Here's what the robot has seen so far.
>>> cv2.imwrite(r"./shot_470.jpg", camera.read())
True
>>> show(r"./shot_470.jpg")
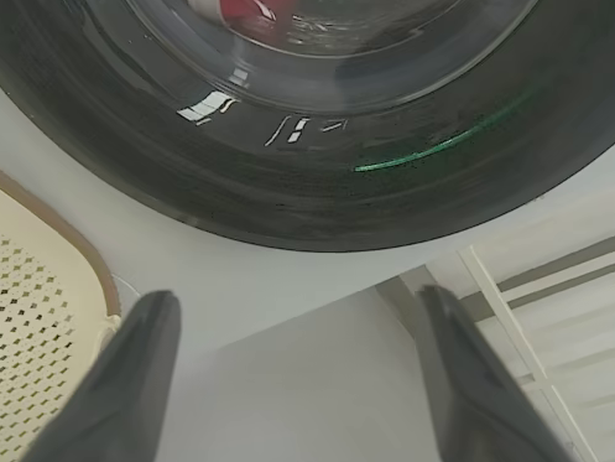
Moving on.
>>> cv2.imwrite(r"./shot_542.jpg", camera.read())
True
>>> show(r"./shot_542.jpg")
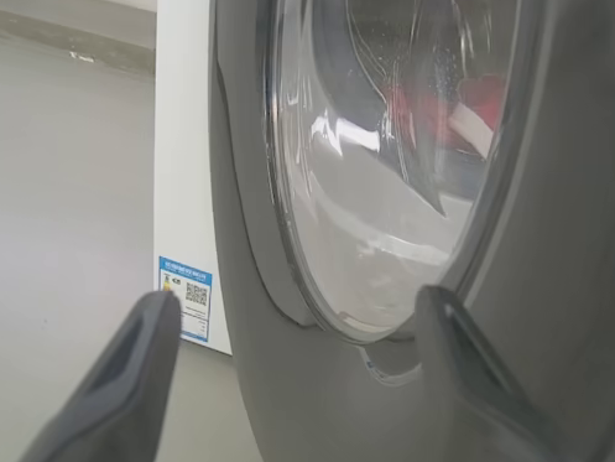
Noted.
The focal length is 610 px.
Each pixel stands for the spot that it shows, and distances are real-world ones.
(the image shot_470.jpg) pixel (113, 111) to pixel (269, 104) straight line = 0.110 metres.
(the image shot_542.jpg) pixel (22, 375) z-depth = 0.702 metres.
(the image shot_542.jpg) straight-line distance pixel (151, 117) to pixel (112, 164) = 0.203 metres.
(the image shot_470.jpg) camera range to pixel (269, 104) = 0.443 metres.
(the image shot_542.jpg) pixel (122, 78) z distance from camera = 1.417 metres.
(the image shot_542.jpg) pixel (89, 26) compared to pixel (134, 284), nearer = Pixel (134, 284).
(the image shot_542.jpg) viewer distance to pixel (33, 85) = 1.338 metres.
